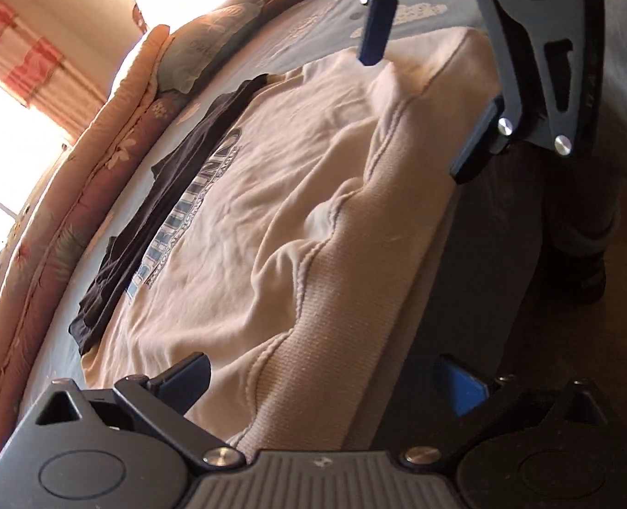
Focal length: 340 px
Tell me how far into the scene the point at column 446, row 24 sits, measured from the camera. Use centimeters. Number only. 25.2
Tell me how far into the scene the point at column 92, row 99 sits, measured from the camera. Use centimeters. Number only. 193.5
Which of the point at column 411, row 238 and the point at column 148, row 251 is at the front, depth-wise? point at column 411, row 238
hey which is further back, the point at column 493, row 419 or the point at column 436, row 209 point at column 436, row 209
Looking at this photo, what's the depth of the point at column 270, row 419 (centimeters)? Number only. 13.5
